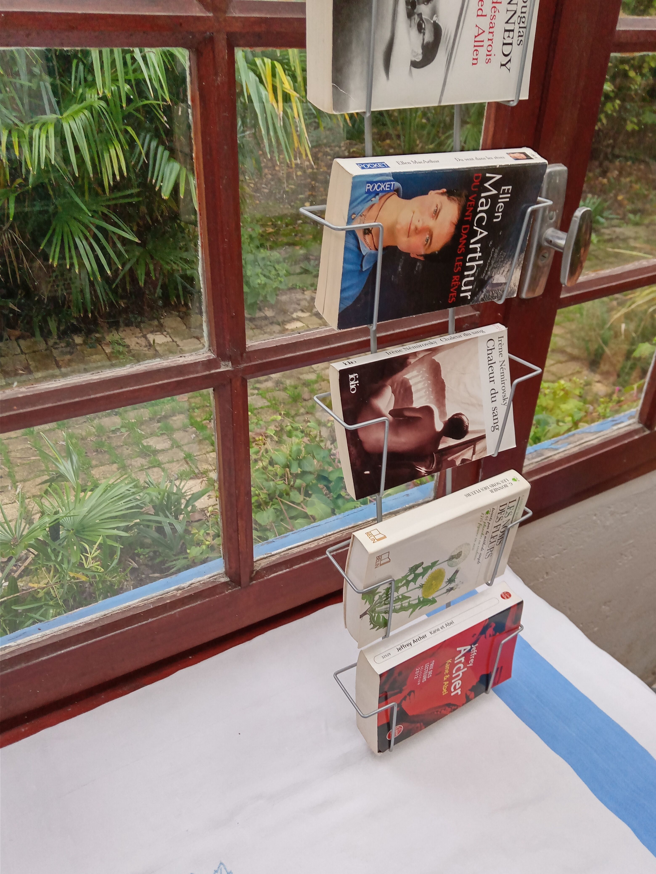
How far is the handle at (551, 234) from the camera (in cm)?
74.2
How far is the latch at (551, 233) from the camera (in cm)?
74.2
